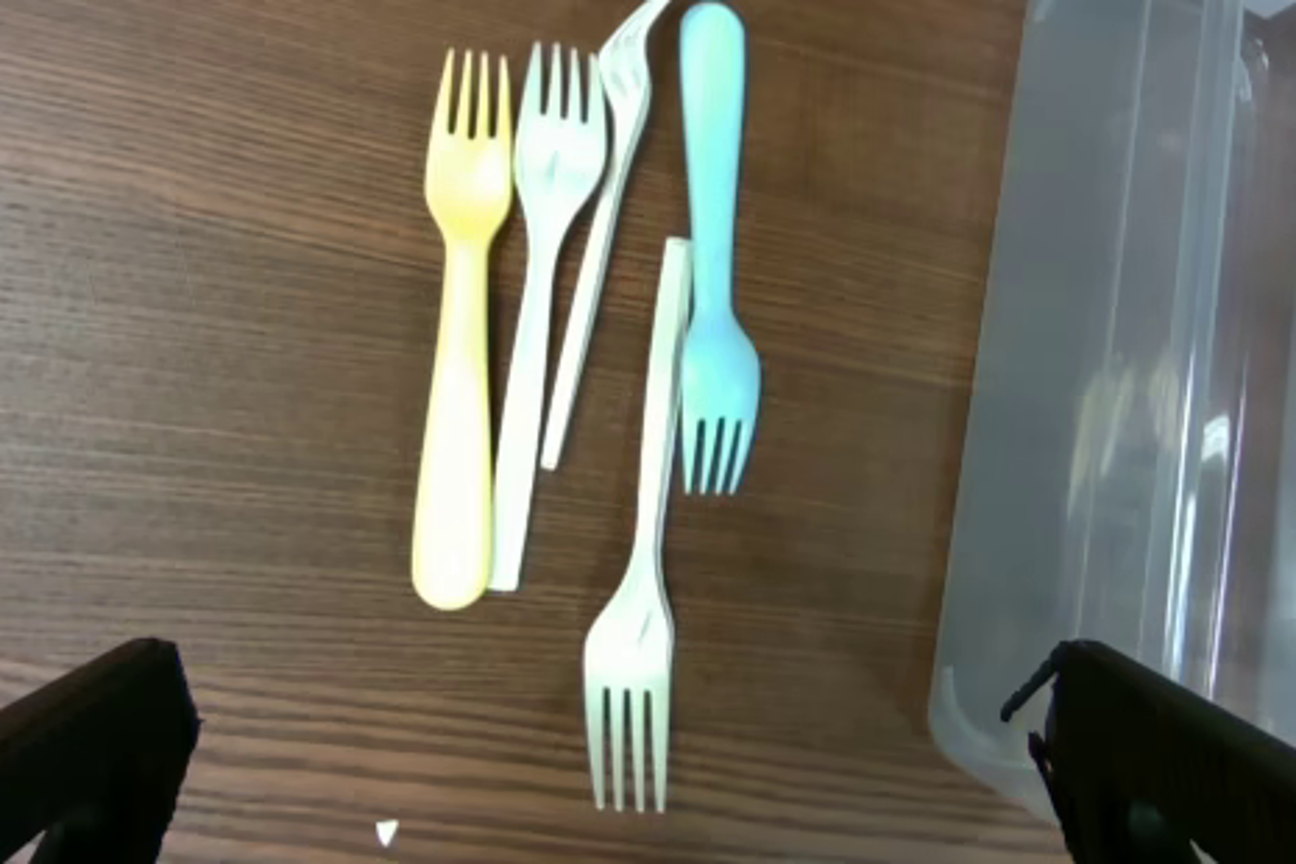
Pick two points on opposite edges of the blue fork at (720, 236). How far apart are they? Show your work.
Physical size ≈ 15.7 cm
Endpoints: (720, 4), (720, 491)
Apparent size = 491 − 4 = 487 px
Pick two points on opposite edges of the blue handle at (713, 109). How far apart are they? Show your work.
Physical size ≈ 10.1 cm
Endpoints: (713, 1), (713, 307)
Apparent size = 307 − 1 = 306 px
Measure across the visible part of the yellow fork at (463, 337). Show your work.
Physical size ≈ 15.9 cm
Endpoints: (453, 609), (473, 71)
Apparent size = √((473 − 453)² + (609 − 71)²) = 538 px
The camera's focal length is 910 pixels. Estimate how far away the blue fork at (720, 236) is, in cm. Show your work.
Depth = focal length × physical size ÷ apparent size = 910 × 15.7 ÷ 487 = 29.3 cm
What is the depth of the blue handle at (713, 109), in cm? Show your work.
Depth = focal length × physical size ÷ apparent size = 910 × 10.1 ÷ 306 = 30.0 cm
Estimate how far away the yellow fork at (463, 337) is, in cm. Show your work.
Depth = focal length × physical size ÷ apparent size = 910 × 15.9 ÷ 538 = 26.9 cm
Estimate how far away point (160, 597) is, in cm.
23.7
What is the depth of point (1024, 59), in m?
0.330
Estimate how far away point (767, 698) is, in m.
0.277
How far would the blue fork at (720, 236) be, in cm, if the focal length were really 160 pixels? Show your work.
Depth = focal length × physical size ÷ apparent size = 160 × 15.7 ÷ 487 = 5.2 cm
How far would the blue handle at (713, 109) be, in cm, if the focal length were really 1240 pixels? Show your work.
Depth = focal length × physical size ÷ apparent size = 1240 × 10.1 ÷ 306 = 40.9 cm
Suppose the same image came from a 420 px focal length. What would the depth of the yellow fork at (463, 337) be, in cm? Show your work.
Depth = focal length × physical size ÷ apparent size = 420 × 15.9 ÷ 538 = 12.4 cm
